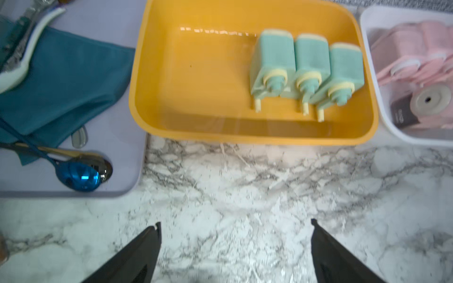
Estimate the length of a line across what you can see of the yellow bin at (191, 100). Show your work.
Actual size ~ 34.2 cm
Edge pixels: (132, 72), (370, 72)
Size in the image = 370 - 132 = 238 px
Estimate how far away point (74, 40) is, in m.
0.278
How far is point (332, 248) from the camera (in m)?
0.075
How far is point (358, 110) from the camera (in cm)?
25.1
